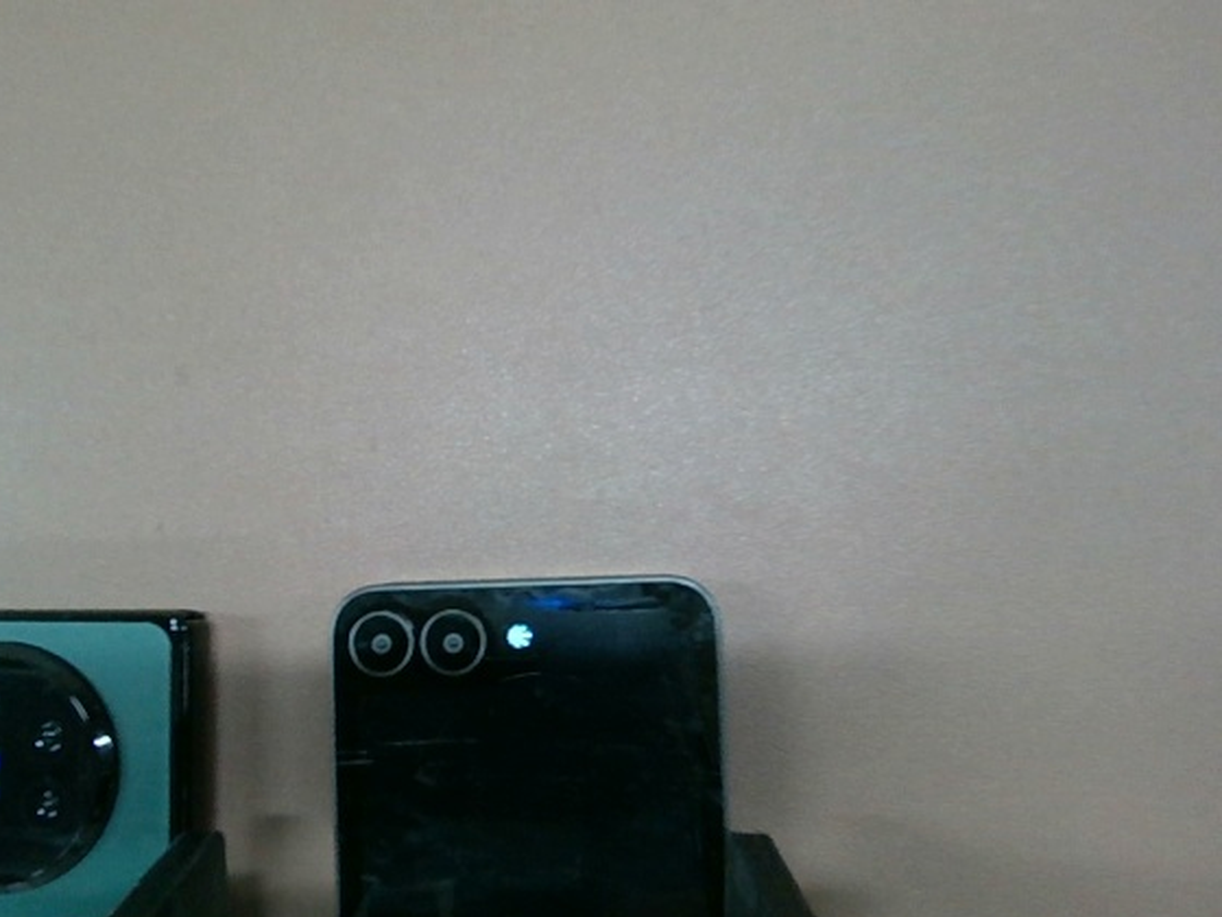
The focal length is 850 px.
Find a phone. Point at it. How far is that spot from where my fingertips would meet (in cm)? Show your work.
Where the fingertips would meet: pixel (477, 853), depth ≈ 16.4 cm
Phone: pixel (531, 732), depth ≈ 15.1 cm
Forward = object depth - fingertip depth = 15.1 - 16.4 = -1.3 cm
Right of the fingertips ≈ 1.0 cm
Down from the fingertips ≈ -2.7 cm
Total distance = sqrt(forward^2 + right^2 + down^2) = sqrt((-1.3)^2 + 1.0^2 + (-2.7)^2) = 3.2 cm
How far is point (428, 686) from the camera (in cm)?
15.2
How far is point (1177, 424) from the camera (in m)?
0.163
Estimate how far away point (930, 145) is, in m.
0.166
